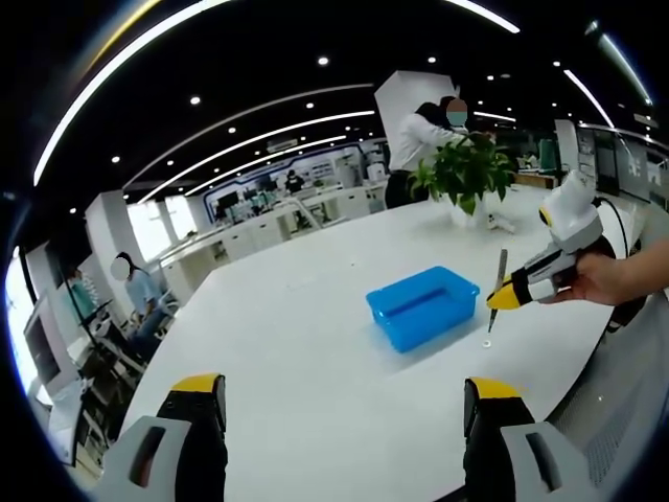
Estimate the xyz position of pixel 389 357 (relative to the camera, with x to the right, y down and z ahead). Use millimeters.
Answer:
(65, 131, 313)

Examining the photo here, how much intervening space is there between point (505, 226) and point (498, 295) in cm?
53.2

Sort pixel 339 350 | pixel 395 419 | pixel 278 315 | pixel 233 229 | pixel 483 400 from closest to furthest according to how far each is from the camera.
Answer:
1. pixel 483 400
2. pixel 395 419
3. pixel 339 350
4. pixel 278 315
5. pixel 233 229

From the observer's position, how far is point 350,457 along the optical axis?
184 mm

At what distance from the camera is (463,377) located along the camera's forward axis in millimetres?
240

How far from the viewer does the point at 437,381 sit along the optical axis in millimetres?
250

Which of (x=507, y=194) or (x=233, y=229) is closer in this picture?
(x=507, y=194)

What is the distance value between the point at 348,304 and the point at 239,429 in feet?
1.073

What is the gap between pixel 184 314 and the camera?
64.3 centimetres

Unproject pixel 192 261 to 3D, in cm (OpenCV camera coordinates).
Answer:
(-228.5, -13.2, 270.7)

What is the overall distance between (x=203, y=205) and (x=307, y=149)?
3.062 m

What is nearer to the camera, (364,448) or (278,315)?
(364,448)

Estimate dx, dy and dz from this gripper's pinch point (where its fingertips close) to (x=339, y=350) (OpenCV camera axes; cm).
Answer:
(-1.6, 7.5, 23.7)

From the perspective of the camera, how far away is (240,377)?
0.335 meters

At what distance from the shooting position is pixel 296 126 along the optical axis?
389.8 cm

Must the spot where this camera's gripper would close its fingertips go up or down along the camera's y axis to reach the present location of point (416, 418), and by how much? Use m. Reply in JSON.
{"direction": "down", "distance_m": 0.117}

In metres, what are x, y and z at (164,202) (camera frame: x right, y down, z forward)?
(-4.916, -1.852, 4.238)

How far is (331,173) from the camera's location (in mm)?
4840

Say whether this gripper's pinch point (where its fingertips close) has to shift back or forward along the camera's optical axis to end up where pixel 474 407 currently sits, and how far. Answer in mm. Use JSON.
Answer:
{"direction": "back", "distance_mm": 44}

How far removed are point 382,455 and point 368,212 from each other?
281.3cm

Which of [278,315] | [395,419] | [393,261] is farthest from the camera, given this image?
[393,261]

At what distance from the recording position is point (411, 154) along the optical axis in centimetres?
116.9

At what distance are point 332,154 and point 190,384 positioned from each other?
213.54 inches

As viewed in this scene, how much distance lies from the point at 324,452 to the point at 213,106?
396.9 cm

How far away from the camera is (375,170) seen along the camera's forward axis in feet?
10.925

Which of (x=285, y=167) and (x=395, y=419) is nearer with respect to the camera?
(x=395, y=419)

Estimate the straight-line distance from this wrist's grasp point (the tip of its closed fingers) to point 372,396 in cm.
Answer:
18.1
